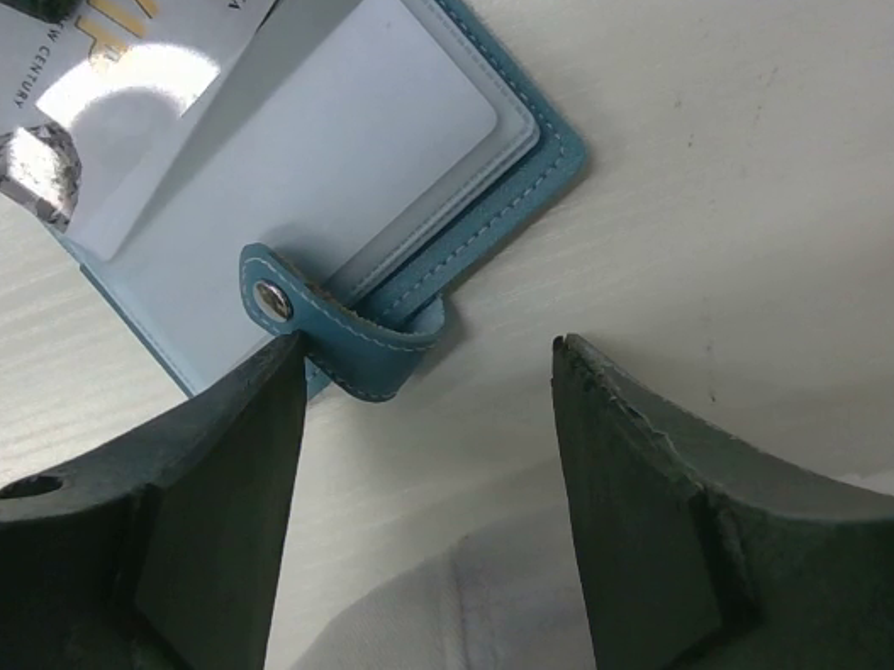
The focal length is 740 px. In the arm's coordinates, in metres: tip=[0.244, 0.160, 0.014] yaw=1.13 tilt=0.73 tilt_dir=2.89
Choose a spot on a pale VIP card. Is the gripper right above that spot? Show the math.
Pale VIP card: pixel (60, 106)
Where the gripper would land: (426, 347)
Error right in the picture ≈ -0.076 m
Error up in the picture ≈ 0.049 m
Picture right, in the arm's axes = (cos(yaw), sin(yaw)) = (cos(1.13), sin(1.13)) = (0.427, 0.904)
Picture up, in the arm's axes = (-sin(yaw), cos(yaw)) = (-0.904, 0.427)
Move = error right × picture right + error up × picture up = -0.076 × (0.427, 0.904) + 0.049 × (-0.904, 0.427) = (-0.077, -0.048) m
New position = tip + move = (0.244, 0.160) + (-0.077, -0.048) = (0.167, 0.112) m
Length of the move = √((-0.077)² + (-0.048)²) = 0.091 m
Lined up (within 0.02 m)? 0.091 ≥ 0.02, so no
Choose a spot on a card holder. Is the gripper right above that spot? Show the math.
Card holder: pixel (324, 289)
Where the gripper would land: (426, 347)
Error right in the picture ≈ -0.020 m
Error up in the picture ≈ 0.012 m
Picture right, in the arm's axes = (cos(yaw), sin(yaw)) = (cos(1.13), sin(1.13)) = (0.427, 0.904)
Picture up, in the arm's axes = (-sin(yaw), cos(yaw)) = (-0.904, 0.427)
Move = error right × picture right + error up × picture up = -0.020 × (0.427, 0.904) + 0.012 × (-0.904, 0.427) = (-0.019, -0.013) m
New position = tip + move = (0.244, 0.160) + (-0.019, -0.013) = (0.225, 0.147) m
Length of the move = √((-0.019)² + (-0.013)²) = 0.023 m
Lined up (within 0.02 m)? 0.023 ≥ 0.02, so no
